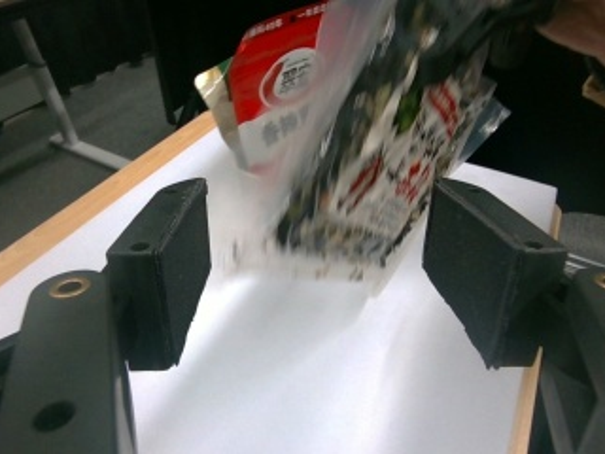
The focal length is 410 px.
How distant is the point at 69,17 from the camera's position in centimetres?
212.3

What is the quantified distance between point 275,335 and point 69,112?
7.389ft

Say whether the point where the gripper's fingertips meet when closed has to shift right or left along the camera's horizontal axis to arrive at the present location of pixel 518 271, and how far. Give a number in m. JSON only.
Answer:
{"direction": "right", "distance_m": 0.038}

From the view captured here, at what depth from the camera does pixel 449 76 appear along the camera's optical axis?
0.662ft

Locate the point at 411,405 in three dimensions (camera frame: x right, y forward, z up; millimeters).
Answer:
(91, 343, -149)

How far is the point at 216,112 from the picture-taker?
462mm

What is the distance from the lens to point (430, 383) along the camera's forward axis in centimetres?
35.8

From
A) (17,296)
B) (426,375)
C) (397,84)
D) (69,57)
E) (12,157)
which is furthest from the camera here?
(69,57)

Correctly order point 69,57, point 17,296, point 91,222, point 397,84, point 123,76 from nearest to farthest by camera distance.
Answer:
point 397,84
point 17,296
point 91,222
point 69,57
point 123,76

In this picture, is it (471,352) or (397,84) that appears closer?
(397,84)

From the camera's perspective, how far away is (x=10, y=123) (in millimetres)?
2057

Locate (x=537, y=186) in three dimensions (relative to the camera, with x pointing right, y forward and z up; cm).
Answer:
(31.7, 55.7, 5.5)

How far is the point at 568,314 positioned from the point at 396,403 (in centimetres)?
30.5

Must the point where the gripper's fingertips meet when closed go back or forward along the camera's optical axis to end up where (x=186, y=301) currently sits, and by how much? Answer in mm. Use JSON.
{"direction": "back", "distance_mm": 20}

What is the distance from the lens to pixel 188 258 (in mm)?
90

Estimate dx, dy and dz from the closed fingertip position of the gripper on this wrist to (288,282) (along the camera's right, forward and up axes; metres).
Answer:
(-0.017, 0.329, -0.064)

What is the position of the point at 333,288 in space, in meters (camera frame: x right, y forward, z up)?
(0.033, 0.432, -0.064)

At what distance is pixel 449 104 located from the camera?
0.21 m

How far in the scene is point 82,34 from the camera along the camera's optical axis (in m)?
2.23

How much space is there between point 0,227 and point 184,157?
1.29 m

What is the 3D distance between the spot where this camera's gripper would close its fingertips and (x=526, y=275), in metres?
0.05

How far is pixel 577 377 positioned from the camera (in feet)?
0.23

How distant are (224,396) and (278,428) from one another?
0.176 feet

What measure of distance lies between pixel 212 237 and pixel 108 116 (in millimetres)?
1942

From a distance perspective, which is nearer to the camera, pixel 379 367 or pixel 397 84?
pixel 397 84

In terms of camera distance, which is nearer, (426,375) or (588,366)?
(588,366)

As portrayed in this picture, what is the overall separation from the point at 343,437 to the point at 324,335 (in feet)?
0.30
